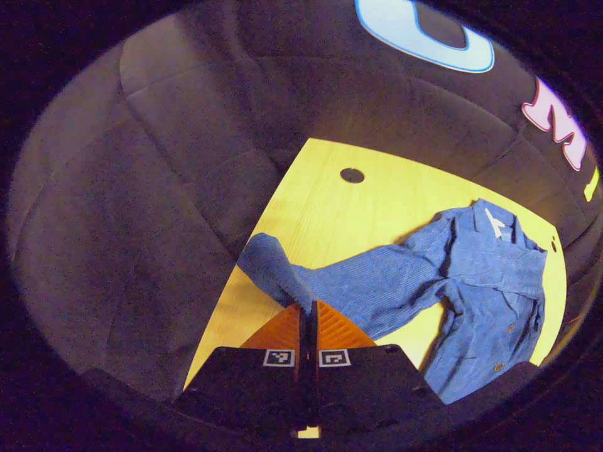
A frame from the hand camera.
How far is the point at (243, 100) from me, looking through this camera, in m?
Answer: Depth: 0.352 m.
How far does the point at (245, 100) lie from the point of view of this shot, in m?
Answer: The point at (245, 100) sits about 0.350 m away.
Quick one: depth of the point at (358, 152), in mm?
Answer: About 445 mm from the camera.
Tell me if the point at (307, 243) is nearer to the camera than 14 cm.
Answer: No.
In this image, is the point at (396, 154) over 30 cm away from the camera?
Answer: Yes.
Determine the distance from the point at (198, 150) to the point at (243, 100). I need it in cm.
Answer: roughly 16.7 cm
